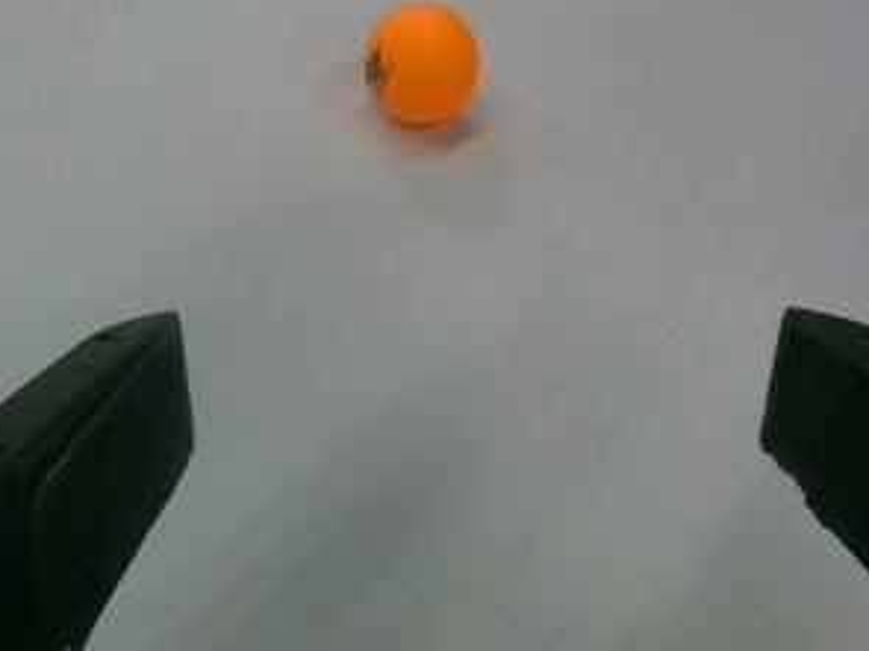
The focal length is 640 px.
viewer distance to the ball: 8 inches
